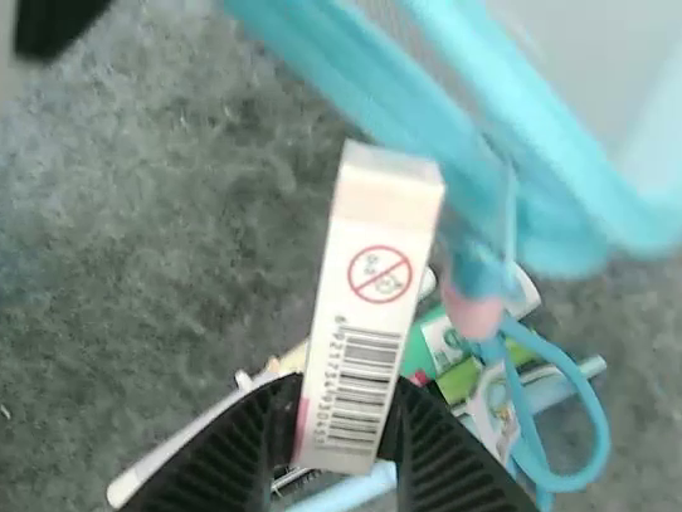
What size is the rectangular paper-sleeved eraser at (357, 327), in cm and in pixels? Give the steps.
Actual size ≈ 6.7 cm
Edge pixels: (325, 471), (398, 153)
Size in pixels = √((398 − 325)² + (471 − 153)²) = 326 px
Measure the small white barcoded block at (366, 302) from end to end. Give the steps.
Actual size ≈ 6.7 cm
Edge pixels: (333, 470), (396, 153)
Size in pixels = √((396 − 333)² + (470 − 153)²) = 323 px
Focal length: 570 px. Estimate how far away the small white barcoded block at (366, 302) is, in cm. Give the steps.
Depth = focal length × actual size ÷ size in pixels = 570 × 6.7 ÷ 323 = 11.8 cm
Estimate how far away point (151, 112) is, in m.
0.190
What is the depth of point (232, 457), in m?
0.099
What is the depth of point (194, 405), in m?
0.207
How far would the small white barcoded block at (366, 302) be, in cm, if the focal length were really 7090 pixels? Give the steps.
Depth = focal length × actual size ÷ size in pixels = 7090 × 6.7 ÷ 323 = 147.1 cm
